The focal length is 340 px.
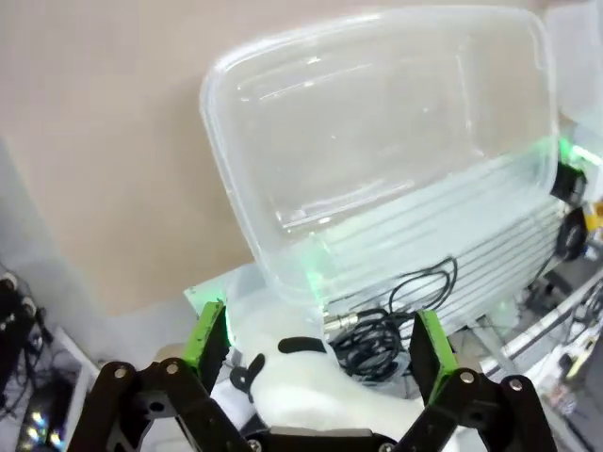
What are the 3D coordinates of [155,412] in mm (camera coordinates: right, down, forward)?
(-47, 59, 92)

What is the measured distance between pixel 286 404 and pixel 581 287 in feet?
2.996

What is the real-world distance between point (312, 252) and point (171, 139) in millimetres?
196

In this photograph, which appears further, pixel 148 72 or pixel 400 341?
pixel 400 341

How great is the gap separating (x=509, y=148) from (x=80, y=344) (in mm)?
1869

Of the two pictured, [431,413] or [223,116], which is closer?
[431,413]

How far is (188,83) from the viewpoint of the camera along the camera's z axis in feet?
0.907

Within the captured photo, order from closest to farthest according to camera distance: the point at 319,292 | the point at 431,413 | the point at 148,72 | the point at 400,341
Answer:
the point at 431,413, the point at 148,72, the point at 319,292, the point at 400,341

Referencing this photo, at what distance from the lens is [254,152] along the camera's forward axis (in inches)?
12.58

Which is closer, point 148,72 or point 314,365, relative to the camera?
point 148,72

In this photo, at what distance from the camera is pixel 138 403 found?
3.48 inches

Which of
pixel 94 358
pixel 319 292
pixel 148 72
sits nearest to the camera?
pixel 148 72

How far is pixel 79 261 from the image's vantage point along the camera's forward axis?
31.8cm

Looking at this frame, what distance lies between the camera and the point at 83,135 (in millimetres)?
268

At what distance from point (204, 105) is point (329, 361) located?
299 millimetres

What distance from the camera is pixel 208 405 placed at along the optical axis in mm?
83

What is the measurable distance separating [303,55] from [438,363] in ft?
0.933

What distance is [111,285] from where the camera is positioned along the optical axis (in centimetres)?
34.1

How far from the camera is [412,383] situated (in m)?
0.714

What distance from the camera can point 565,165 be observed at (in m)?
0.559

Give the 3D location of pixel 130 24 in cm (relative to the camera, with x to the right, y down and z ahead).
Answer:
(-15.2, -18.4, 23.7)

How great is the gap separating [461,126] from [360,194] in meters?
0.151

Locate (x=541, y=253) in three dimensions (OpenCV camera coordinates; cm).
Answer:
(61.4, 5.8, 72.6)
